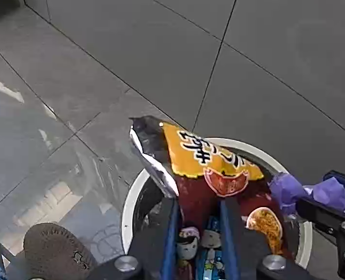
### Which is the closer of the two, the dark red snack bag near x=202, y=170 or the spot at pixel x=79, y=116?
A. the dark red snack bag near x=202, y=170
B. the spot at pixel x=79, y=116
A.

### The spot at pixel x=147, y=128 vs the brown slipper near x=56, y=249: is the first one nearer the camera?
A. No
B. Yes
B.

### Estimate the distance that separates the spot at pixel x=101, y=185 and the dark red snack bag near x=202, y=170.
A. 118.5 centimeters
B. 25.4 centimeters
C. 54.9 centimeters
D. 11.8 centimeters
C.

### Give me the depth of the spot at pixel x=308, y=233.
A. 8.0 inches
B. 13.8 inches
B.

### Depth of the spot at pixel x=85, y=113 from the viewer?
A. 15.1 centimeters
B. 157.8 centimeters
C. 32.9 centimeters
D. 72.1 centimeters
D.

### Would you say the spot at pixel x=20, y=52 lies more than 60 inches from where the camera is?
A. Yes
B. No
B.

